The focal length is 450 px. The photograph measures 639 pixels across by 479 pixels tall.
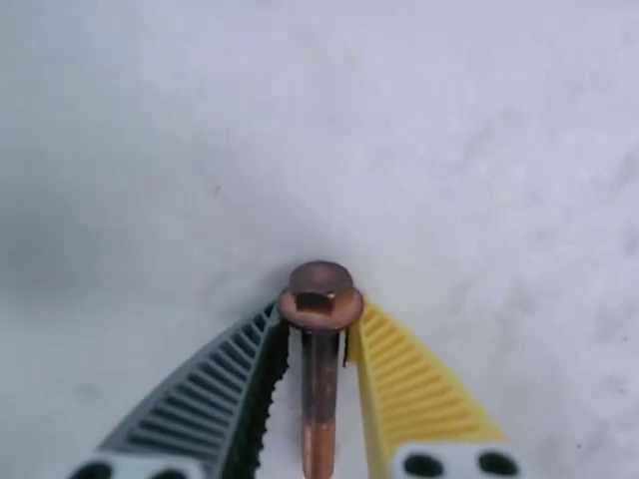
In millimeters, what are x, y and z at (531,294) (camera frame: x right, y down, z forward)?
(57, 14, 122)

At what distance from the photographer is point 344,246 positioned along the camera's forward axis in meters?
0.12

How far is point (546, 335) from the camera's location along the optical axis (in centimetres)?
12.7

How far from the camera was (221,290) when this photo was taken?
122 mm

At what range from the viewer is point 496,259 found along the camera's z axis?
0.12 m

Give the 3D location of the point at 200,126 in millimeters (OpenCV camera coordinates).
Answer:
(-28, -27, 104)

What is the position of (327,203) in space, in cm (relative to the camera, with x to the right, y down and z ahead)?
(0.2, -1.0, 11.0)

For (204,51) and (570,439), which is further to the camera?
(570,439)

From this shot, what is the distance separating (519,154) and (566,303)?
46 millimetres

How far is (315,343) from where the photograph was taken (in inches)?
4.47

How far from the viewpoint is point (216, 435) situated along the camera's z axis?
8.2cm

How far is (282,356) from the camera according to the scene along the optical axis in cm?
11.5

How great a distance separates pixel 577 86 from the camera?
0.10m

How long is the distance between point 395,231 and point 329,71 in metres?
0.04

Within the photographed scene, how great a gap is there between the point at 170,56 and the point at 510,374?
12.4 centimetres

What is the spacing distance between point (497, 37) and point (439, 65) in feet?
0.04

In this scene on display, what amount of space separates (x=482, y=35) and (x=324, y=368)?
0.284 ft

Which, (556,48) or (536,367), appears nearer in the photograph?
(556,48)

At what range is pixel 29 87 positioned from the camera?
10.3cm

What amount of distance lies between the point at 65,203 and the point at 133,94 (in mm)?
34
